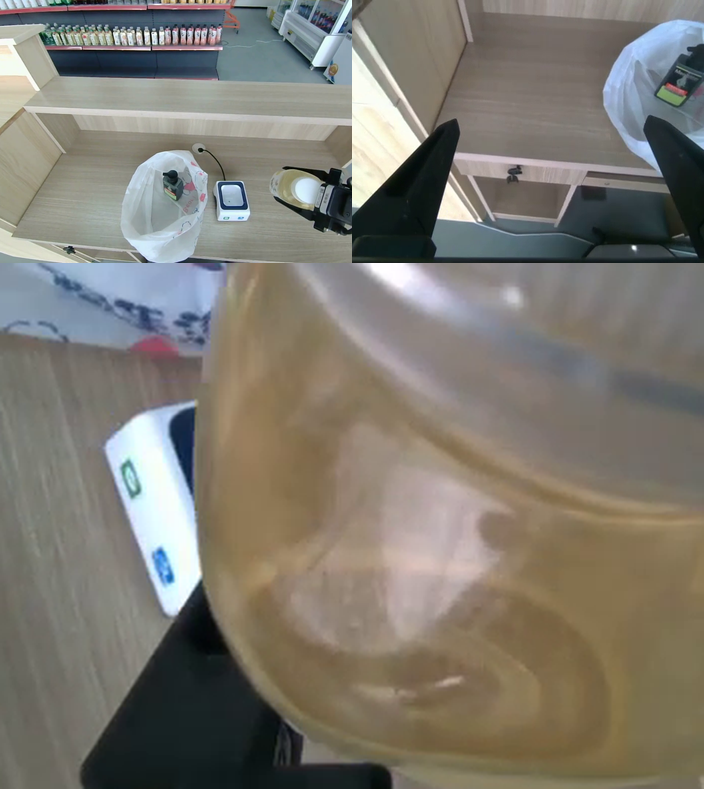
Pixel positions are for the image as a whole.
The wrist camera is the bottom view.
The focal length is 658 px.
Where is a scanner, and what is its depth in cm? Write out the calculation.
Position in the image: (155, 507)
Edge pixels: (149, 412), (154, 586)
Size in the image = √((154 - 149)² + (586 - 412)²) = 174 px
Actual size ≈ 8.6 cm
Depth = focal length × actual size / size in the image = 658 × 8.6 / 174 = 32.5 cm
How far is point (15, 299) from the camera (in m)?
0.30
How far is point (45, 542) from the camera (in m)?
0.31
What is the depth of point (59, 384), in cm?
32.5
